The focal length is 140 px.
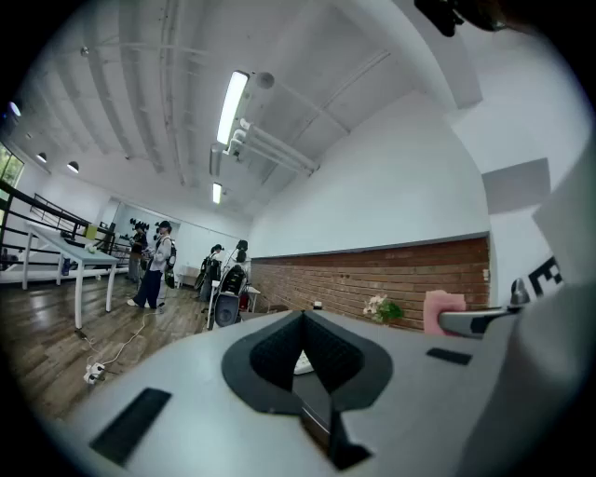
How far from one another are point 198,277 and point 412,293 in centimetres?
440.1

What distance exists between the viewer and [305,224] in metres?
1.892

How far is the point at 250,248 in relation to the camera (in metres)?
4.211

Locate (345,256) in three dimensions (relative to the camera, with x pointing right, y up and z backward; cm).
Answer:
(45.1, -17.1, -134.2)

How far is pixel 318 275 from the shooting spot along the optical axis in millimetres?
1607

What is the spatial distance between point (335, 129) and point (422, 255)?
191.6 centimetres

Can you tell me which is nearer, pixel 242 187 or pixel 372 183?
pixel 372 183

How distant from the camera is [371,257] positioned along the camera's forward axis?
1.107 m

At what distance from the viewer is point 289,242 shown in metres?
2.155

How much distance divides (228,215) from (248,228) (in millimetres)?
845

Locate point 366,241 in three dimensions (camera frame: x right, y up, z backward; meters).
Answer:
(0.519, -0.018, -1.039)

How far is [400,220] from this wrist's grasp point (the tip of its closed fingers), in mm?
1012

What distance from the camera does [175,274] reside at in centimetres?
348.1

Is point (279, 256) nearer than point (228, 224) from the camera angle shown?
Yes

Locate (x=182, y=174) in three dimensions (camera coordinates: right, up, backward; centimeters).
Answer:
(-371.6, 204.2, -341.3)

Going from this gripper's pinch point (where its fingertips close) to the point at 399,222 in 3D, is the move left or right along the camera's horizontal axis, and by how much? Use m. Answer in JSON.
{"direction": "right", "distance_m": 0.671}

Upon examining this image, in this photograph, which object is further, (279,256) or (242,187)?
(242,187)

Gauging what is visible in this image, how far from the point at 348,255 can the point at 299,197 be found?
140.9 centimetres

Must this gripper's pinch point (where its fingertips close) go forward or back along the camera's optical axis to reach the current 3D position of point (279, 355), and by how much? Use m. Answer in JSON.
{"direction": "back", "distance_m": 0.036}

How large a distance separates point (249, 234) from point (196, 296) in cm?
266.5

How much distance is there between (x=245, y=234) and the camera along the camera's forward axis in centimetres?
483.9

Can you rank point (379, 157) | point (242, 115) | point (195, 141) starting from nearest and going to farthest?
point (379, 157), point (242, 115), point (195, 141)

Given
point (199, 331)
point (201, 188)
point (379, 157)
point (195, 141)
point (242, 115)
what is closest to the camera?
point (379, 157)

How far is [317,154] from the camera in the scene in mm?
2154

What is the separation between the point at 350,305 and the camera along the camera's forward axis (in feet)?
3.697

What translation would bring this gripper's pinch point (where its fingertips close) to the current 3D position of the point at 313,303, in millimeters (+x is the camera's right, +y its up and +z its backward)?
(142, -678, -1409)

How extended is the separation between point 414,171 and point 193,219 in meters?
5.449
